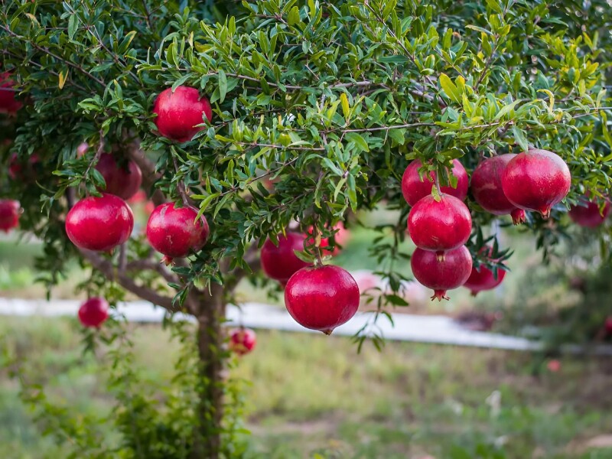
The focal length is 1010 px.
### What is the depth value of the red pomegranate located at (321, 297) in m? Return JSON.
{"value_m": 1.21}

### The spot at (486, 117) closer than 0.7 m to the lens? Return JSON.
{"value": false}

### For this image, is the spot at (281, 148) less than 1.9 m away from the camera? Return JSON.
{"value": true}

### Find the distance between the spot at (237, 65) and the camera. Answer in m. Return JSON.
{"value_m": 1.21}

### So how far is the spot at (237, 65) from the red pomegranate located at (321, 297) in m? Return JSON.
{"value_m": 0.30}

